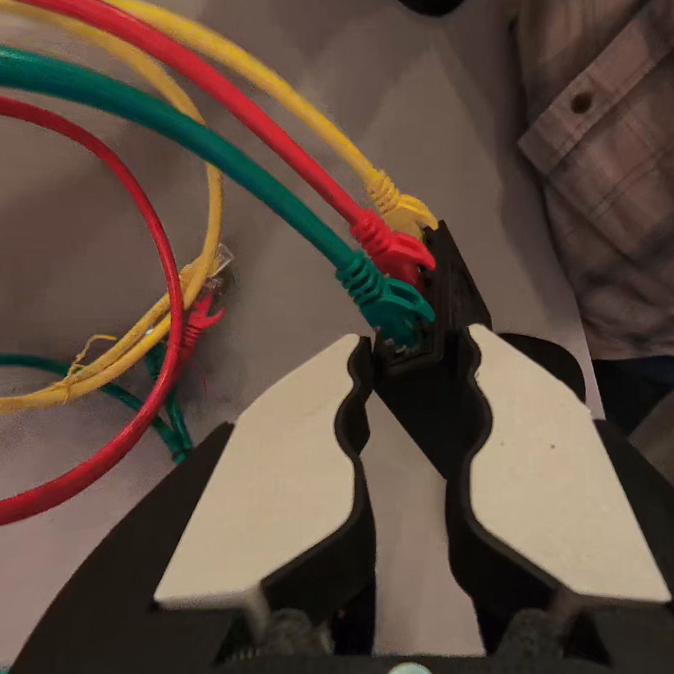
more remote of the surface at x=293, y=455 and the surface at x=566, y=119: The surface at x=566, y=119
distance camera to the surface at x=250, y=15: 30.9 centimetres
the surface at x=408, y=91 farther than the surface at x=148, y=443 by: 7.0 centimetres
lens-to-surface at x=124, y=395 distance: 26.7 centimetres
